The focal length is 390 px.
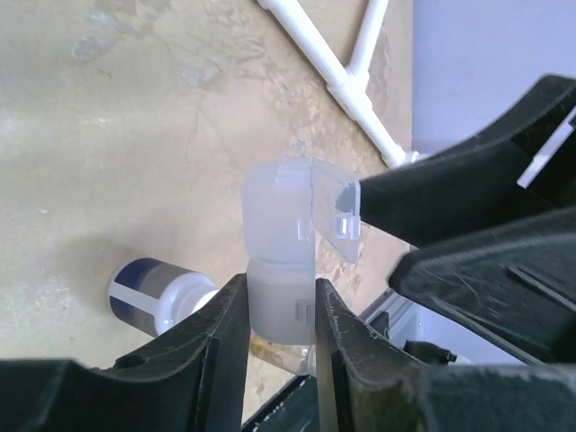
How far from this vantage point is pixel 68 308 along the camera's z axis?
0.866 feet

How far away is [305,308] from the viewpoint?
0.120 metres

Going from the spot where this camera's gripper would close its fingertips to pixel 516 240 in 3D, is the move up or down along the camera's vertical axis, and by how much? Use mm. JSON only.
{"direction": "up", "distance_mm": 18}

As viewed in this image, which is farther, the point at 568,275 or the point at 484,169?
the point at 484,169

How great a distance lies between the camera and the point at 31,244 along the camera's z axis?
242 millimetres

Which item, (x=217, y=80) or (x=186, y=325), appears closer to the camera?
(x=186, y=325)

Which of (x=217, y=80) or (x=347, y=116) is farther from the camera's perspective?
(x=347, y=116)

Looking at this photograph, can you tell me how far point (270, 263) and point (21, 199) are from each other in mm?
196

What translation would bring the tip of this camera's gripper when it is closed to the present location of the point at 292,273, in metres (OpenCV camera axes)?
(0.003, -0.008, -0.033)

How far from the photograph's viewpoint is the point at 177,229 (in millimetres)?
325

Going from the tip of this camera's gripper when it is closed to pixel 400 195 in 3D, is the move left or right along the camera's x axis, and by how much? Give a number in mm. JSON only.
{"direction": "right", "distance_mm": 50}

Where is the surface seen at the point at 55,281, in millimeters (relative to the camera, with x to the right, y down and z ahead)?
(-150, 42, 255)

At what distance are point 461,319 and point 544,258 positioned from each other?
0.033m

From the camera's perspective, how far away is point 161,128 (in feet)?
0.996

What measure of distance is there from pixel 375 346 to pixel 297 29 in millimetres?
370

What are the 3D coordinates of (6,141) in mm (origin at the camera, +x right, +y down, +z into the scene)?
(-160, -42, 226)

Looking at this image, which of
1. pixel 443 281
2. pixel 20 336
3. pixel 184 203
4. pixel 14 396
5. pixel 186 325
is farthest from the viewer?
pixel 184 203

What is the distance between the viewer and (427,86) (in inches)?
28.52

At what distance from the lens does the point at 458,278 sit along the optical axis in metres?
0.118

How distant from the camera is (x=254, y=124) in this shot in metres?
0.383

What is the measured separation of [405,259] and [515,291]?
0.041m

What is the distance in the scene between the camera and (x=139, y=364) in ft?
0.229

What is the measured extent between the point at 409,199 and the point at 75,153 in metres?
0.213

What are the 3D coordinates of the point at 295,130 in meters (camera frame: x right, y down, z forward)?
(0.009, -0.096, 0.434)

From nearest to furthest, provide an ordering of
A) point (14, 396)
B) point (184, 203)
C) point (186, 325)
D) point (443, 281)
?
point (14, 396)
point (186, 325)
point (443, 281)
point (184, 203)

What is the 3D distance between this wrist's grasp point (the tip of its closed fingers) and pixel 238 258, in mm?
244

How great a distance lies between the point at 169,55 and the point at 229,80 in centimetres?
6.2
